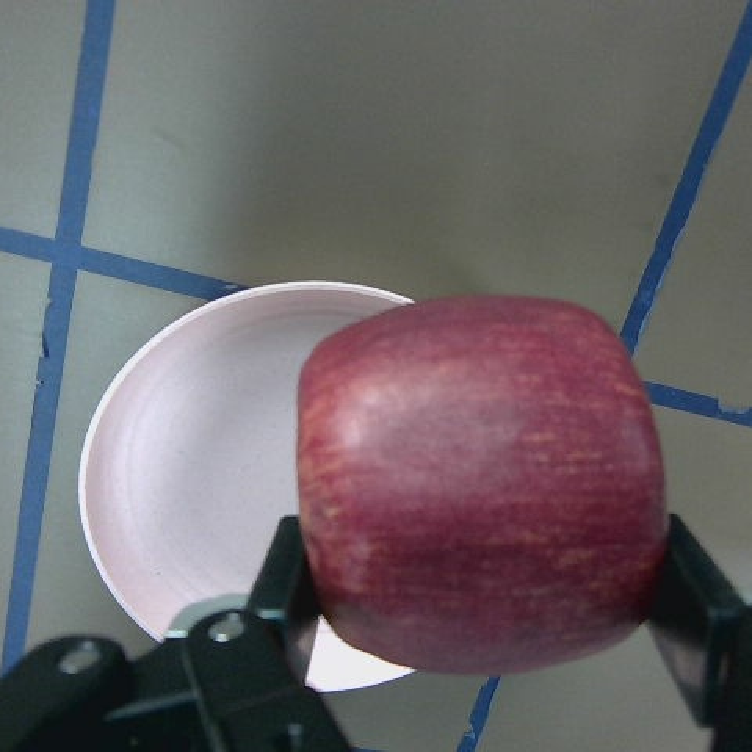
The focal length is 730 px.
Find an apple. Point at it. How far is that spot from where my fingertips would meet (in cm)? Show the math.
Where the fingertips would meet: pixel (479, 551), depth ≈ 15.9 cm
Apple: pixel (484, 516), depth ≈ 12.0 cm
Ahead = object depth - fingertip depth = 12.0 - 15.9 = -3.9 cm
Right of the fingertips ≈ -0.2 cm
Down from the fingertips ≈ -1.5 cm
Total distance = √(ahead² + right² + down²) = √((-3.9)² + (-0.2)² + (-1.5)²) = 4.2 cm
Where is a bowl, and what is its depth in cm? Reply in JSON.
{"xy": [188, 447], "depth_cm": 32.4}
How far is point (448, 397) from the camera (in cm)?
12.4
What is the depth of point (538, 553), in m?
0.121
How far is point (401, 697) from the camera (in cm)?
39.1
